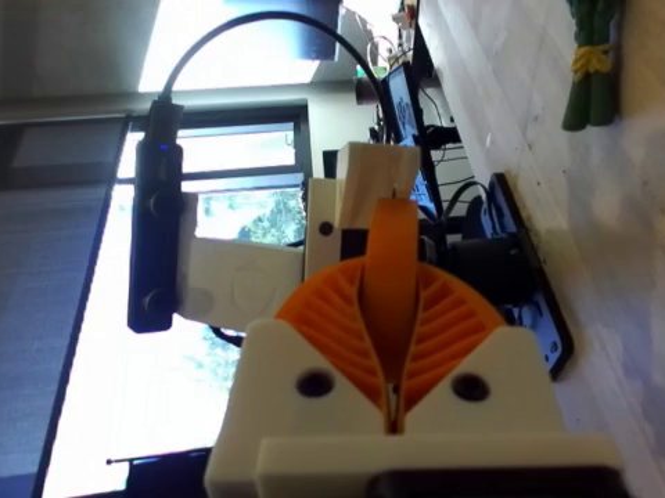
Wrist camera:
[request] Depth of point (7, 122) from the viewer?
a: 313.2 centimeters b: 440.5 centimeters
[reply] a
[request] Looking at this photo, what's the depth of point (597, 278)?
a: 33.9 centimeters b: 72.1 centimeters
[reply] a
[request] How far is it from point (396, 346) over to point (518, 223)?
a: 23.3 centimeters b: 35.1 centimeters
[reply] b
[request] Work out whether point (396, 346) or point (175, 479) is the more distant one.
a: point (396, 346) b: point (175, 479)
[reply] b
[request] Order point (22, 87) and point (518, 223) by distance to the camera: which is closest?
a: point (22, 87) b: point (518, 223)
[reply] b
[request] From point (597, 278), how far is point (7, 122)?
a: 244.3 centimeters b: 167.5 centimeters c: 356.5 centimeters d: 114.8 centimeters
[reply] c
